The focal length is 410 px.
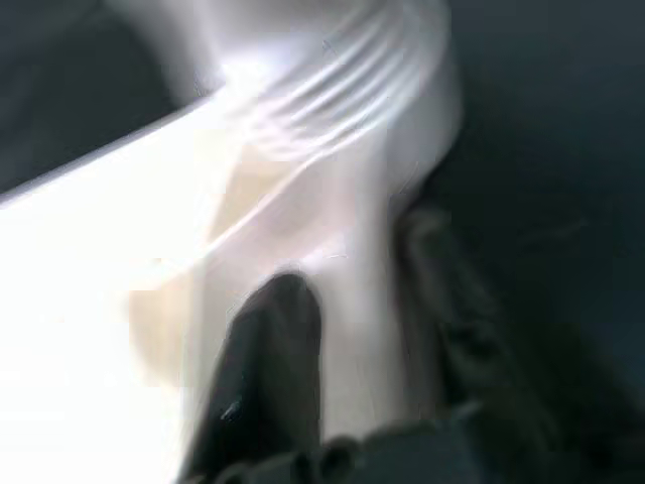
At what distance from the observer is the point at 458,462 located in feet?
0.18

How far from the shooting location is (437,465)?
0.05 metres

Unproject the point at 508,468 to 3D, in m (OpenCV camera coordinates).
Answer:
(0.024, 0.030, 0.054)

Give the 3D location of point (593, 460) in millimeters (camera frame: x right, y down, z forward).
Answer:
(35, 29, 54)

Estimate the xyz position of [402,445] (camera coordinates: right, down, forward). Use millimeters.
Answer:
(11, 29, 58)

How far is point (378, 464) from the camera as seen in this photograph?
0.06m

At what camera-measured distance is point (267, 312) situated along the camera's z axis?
0.256ft

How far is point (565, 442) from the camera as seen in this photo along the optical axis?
57 millimetres

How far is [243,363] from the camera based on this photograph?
0.07 m

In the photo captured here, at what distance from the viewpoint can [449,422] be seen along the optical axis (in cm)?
6.0

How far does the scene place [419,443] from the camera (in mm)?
58

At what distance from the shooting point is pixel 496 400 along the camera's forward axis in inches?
2.57
